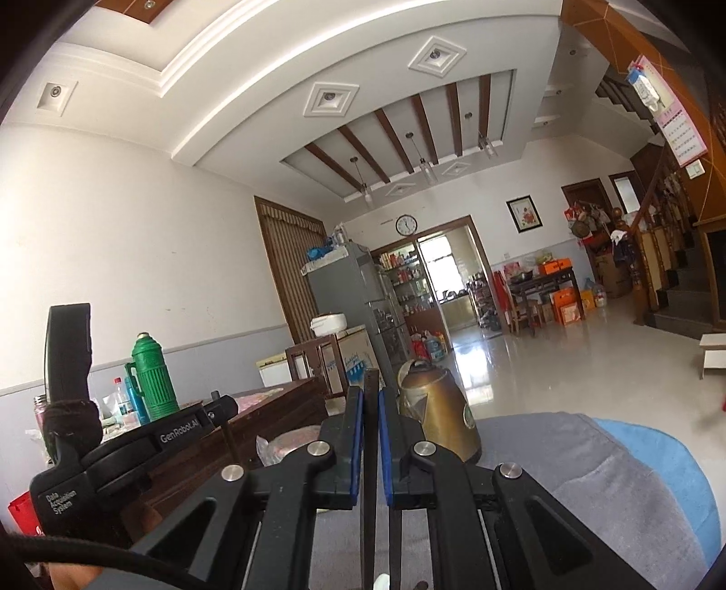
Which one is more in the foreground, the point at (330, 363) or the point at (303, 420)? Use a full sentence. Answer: Of the point at (330, 363) and the point at (303, 420), nearest the camera position is the point at (303, 420).
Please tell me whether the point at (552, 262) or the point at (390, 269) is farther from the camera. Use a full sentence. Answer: Of the point at (552, 262) and the point at (390, 269), the more remote from the camera is the point at (390, 269).
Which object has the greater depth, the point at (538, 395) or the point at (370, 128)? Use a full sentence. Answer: Seen from the camera, of the point at (538, 395) and the point at (370, 128) the further one is the point at (370, 128).
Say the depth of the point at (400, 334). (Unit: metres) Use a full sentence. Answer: The point at (400, 334) sits 3.71 m from the camera.
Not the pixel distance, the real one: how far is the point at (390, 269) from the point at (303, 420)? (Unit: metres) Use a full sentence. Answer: distance from the point at (390, 269) to the point at (303, 420) is roughly 4.18 m
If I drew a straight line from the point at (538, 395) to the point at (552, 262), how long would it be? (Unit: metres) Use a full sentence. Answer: Between the point at (538, 395) and the point at (552, 262), the distance is 2.37 m.
